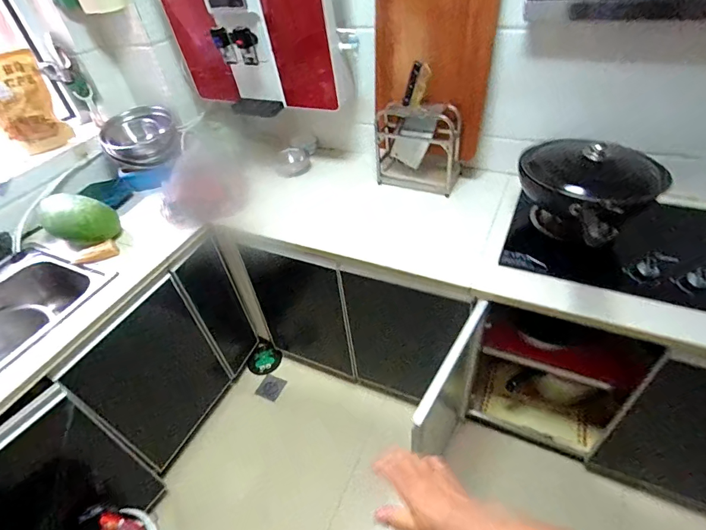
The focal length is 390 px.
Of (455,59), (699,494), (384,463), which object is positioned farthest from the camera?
(699,494)

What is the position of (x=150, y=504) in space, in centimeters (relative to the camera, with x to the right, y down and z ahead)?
(-65.6, 77.7, 126.9)

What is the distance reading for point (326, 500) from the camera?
1477 millimetres

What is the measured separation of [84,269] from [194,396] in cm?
65.2

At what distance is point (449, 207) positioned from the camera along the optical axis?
120.3cm

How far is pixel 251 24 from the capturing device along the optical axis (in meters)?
1.08

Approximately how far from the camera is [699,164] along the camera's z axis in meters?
1.35

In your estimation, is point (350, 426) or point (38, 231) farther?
point (350, 426)

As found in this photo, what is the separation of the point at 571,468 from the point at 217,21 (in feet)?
5.92

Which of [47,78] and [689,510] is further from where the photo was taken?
[47,78]

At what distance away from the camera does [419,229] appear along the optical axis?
130.0 cm

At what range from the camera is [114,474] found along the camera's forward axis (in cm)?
121.6

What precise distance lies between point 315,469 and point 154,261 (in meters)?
0.98

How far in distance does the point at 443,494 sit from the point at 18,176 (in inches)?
58.43

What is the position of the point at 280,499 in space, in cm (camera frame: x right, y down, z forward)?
(-27.4, 89.2, 148.5)

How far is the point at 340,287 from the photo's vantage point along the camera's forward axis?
3.942 feet

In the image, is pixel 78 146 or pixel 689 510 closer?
pixel 689 510

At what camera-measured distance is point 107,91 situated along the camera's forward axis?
1398mm

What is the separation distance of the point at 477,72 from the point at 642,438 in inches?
48.20

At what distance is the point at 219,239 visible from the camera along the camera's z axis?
4.462ft

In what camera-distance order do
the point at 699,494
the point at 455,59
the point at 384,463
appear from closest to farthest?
the point at 384,463, the point at 455,59, the point at 699,494

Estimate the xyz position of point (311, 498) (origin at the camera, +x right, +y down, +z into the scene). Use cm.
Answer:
(-15.7, 88.8, 148.7)

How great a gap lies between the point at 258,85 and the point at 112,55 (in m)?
0.55
